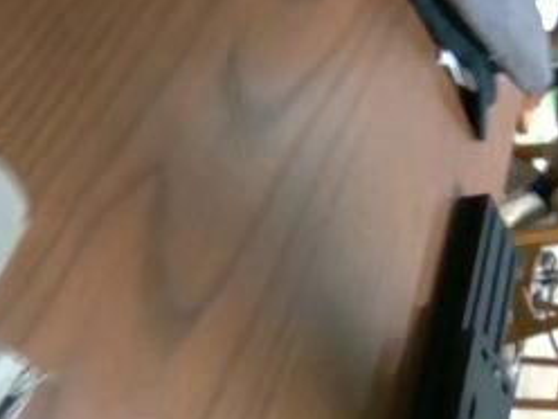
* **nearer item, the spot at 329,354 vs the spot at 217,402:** the spot at 217,402
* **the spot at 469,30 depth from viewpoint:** 50 centimetres
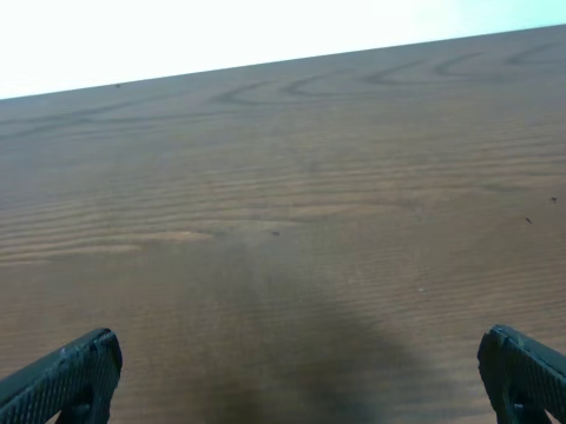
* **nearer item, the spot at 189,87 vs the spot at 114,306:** the spot at 114,306
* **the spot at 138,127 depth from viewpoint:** 47 centimetres
